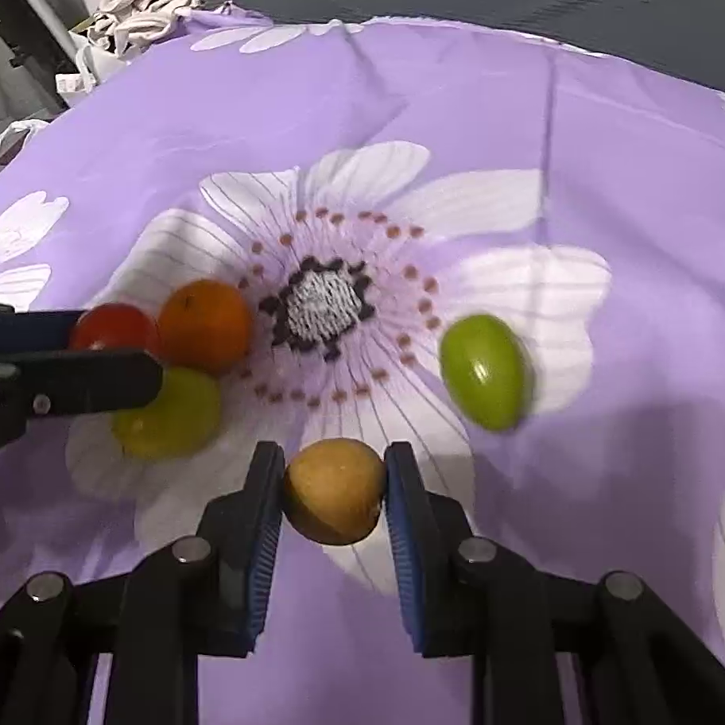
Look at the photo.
Q1. To get the green fruit near x=483, y=362 out of the picture by the longest sideways route, do I slide it right or left?
A1. Left

Q2. Going to the small yellow-brown fruit near x=333, y=495 after the green fruit near x=483, y=362, would the gripper head left or right?
A2. Left

Q3. If this picture were rotated 90 degrees clockwise, which of the green fruit near x=483, y=362 or the small yellow-brown fruit near x=333, y=495 would be further left?
A3. The small yellow-brown fruit

Q4. Suppose both were swapped for identical balls at the same spots. Which ball would appear larger, the small yellow-brown fruit near x=333, y=495 or the green fruit near x=483, y=362?
A4. The small yellow-brown fruit

Q5. By the rule that equal-sized things look smaller with distance, which of two equal-sized objects at these positions would seem smallest, the green fruit near x=483, y=362 or the small yellow-brown fruit near x=333, y=495?
A5. The green fruit

